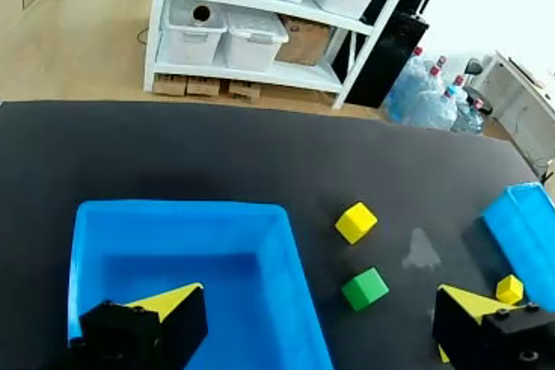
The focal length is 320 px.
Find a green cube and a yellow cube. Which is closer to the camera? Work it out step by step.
Green cube: at (367, 287), depth ≈ 29.4 cm
Yellow cube: at (356, 221), depth ≈ 34.8 cm
Comparison: 29.4 < 34.8
Answer: green cube
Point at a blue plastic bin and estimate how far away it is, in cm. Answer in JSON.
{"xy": [551, 265], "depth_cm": 37.6}
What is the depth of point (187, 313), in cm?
9.1
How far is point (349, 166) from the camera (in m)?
0.446
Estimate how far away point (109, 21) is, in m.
1.648
